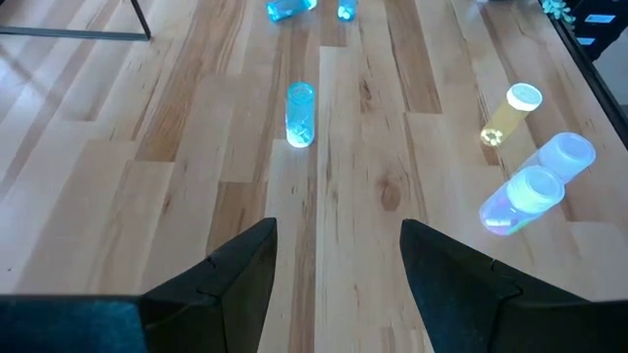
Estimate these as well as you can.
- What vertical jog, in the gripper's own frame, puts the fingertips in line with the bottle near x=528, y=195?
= 1.2 inches down
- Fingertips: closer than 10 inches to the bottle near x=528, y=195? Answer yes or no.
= Yes
